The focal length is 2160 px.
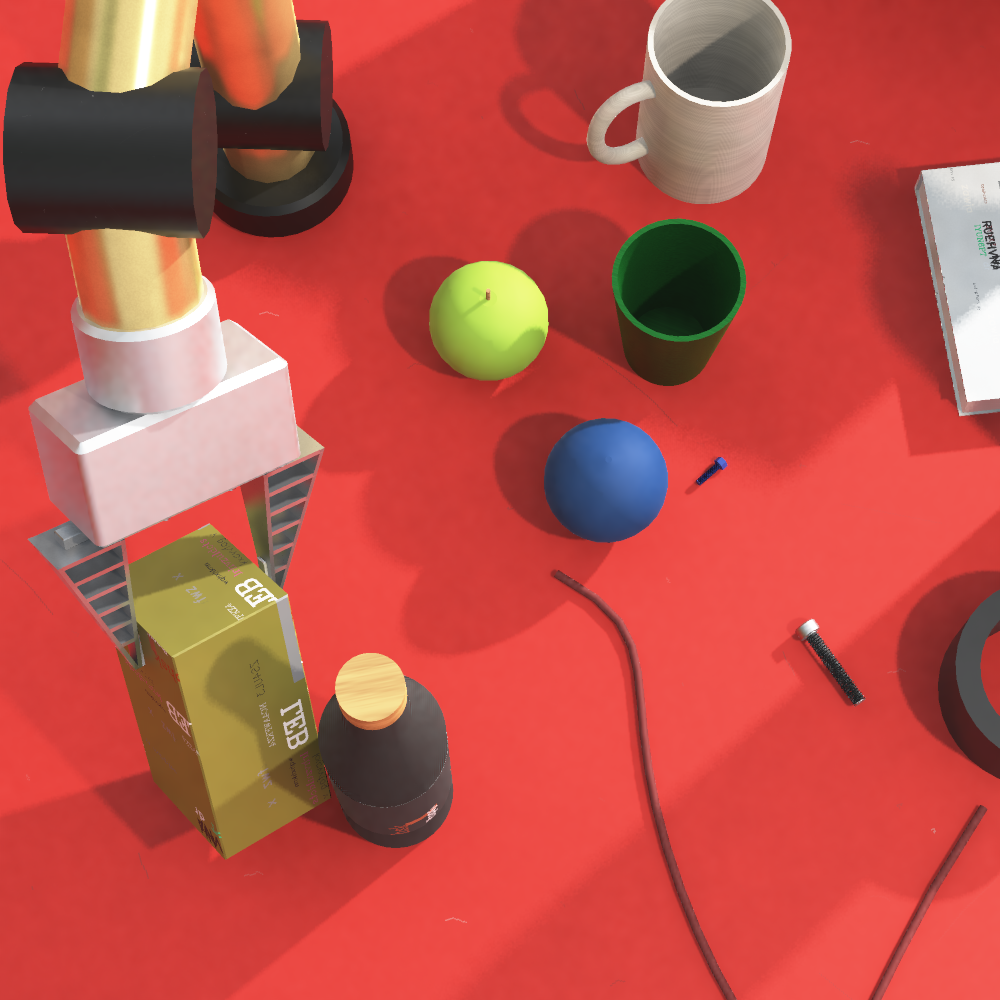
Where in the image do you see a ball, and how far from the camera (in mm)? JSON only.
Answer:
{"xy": [605, 480], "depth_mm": 1125}

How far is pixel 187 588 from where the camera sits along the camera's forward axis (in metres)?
1.020

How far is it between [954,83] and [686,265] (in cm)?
22.3

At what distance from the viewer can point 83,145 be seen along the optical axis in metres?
0.853

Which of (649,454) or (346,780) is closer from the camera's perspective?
(346,780)

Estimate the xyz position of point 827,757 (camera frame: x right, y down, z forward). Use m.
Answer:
(0.173, 0.136, 1.144)

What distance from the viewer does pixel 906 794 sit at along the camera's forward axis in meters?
1.138

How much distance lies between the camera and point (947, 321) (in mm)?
1216

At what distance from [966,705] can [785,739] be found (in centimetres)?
9.9

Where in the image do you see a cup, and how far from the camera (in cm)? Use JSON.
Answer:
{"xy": [675, 297], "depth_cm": 121.3}

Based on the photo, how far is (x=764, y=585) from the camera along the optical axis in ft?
3.854

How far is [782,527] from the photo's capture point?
118.5cm

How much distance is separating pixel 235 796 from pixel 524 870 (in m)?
0.168

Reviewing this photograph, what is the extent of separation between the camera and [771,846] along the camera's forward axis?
1.129 meters

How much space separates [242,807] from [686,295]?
38.2 centimetres

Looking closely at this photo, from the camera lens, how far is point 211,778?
1034mm

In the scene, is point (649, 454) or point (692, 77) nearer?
point (649, 454)

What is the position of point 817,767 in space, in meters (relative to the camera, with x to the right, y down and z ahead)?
(0.168, 0.141, 1.143)

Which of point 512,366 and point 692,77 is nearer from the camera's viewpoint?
point 512,366
